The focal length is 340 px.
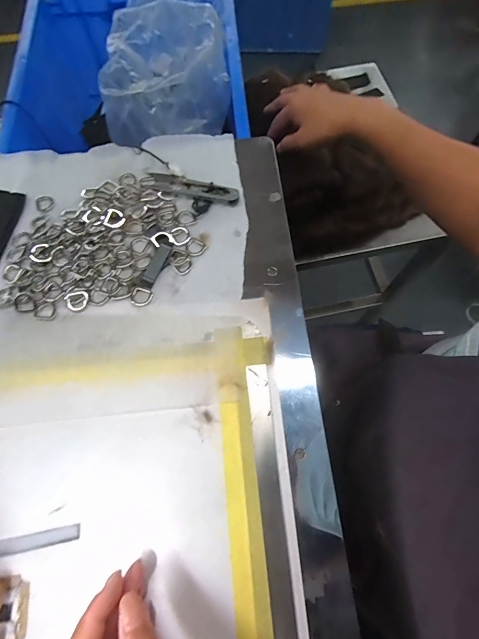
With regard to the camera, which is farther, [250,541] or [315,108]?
[315,108]

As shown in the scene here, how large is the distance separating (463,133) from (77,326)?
6.741 ft

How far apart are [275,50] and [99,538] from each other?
2101mm

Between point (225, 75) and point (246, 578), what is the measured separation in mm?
625

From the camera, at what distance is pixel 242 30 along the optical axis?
5.419 ft

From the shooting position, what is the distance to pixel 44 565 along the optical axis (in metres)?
0.237

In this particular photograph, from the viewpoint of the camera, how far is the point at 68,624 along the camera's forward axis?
0.227m

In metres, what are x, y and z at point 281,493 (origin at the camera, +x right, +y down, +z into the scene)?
(0.031, 0.129, 0.251)

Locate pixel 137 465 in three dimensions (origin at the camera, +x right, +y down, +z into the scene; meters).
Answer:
(-0.079, 0.112, 0.260)

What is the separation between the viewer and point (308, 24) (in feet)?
5.153

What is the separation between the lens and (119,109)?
1.652 ft

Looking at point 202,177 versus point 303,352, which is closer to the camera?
point 303,352

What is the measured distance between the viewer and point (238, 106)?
0.497 metres

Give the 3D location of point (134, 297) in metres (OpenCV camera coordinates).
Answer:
(-0.097, -0.020, 0.311)

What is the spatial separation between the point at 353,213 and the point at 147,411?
0.437 metres

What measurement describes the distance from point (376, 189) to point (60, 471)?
0.538 meters

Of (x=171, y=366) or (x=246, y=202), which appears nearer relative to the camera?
(x=171, y=366)

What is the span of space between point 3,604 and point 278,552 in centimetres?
18.9

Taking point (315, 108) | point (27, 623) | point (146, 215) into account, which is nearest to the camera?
point (27, 623)

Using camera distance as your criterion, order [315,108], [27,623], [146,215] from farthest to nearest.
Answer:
[315,108], [146,215], [27,623]

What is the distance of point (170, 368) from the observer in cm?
28.5

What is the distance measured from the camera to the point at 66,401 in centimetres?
27.7

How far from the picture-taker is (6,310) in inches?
12.06
